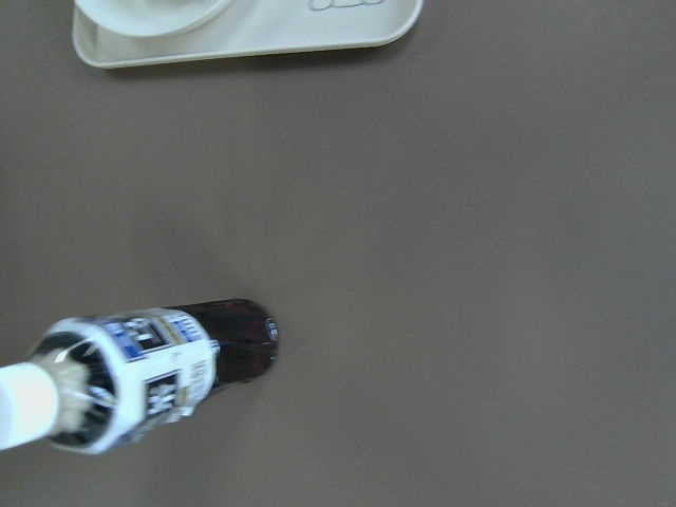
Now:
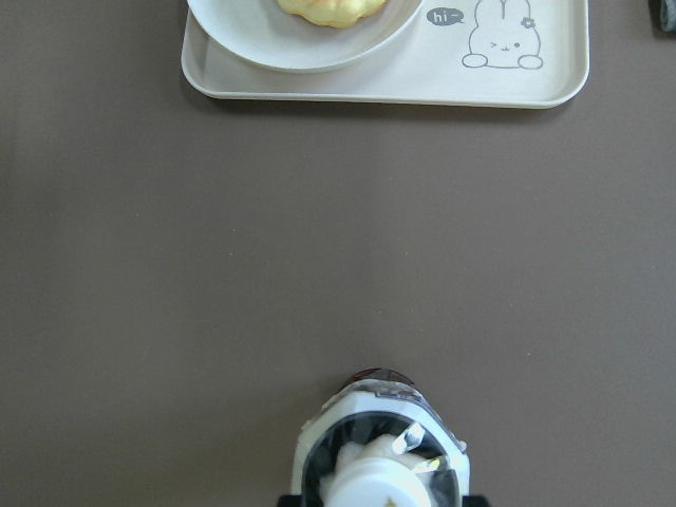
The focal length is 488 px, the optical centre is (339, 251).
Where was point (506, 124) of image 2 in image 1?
[348, 65]
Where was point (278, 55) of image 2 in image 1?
[154, 21]
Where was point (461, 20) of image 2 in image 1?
out of view
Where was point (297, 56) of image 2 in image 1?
[169, 20]
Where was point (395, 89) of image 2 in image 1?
[250, 41]
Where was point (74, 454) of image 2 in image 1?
out of view
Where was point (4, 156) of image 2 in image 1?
out of view
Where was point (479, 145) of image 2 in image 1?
[322, 90]
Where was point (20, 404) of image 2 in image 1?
out of view
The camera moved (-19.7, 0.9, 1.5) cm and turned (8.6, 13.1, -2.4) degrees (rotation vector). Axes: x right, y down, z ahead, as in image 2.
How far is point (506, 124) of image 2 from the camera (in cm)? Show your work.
In image 1: (348, 65)
Lens distortion: small
Corrected for the turn = (348, 65) rotated by (-8.6, -13.1, 2.4) degrees = (243, 141)
Parallax in x = 243 - 506 = -263 px
Pixels from centre = 243 - 339 = -96 px
Depth = (focal length * move right - pixels from centre * move ahead) / parallax = (488 * (-19.7) - (-96) * 1.5) / (-263) = (-9613.6 - (-144)) / (-263) = -9469.6 / (-263) = 36.0 cm
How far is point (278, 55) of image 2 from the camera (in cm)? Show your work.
In image 1: (154, 21)
Lens distortion: small
Corrected for the turn = (154, 21) rotated by (-8.6, -13.1, 2.4) degrees = (38, 74)
Parallax in x = 38 - 278 = -240 px
Pixels from centre = 38 - 339 = -301 px
Depth = (focal length * move right - pixels from centre * move ahead) / parallax = (488 * (-19.7) - (-301) * 1.5) / (-240) = (-9613.6 - (-451.5)) / (-240) = -9162.1 / (-240) = 38.2 cm
